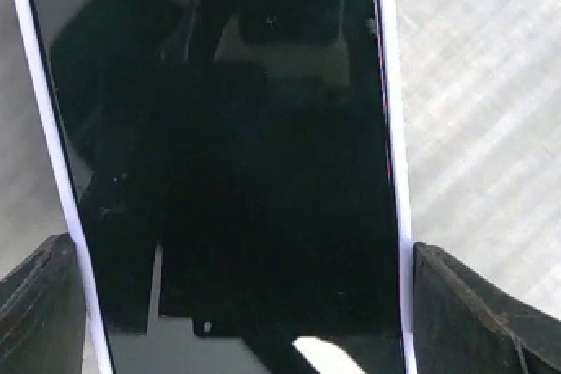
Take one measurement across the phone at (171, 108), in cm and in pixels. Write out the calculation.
Real size ≈ 7.4 cm
Edges: (43, 119), (399, 89)
Size in the image = √((399 - 43)² + (119 - 89)²) = 357 px
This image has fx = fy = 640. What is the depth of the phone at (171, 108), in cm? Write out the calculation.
Depth = focal length × real size / size in the image = 640 × 7.4 / 357 = 13.3 cm
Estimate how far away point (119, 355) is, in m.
0.146
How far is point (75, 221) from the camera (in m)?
0.137
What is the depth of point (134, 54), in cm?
12.8
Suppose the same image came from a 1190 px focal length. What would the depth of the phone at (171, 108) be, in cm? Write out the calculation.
Depth = focal length × real size / size in the image = 1190 × 7.4 / 357 = 24.7 cm
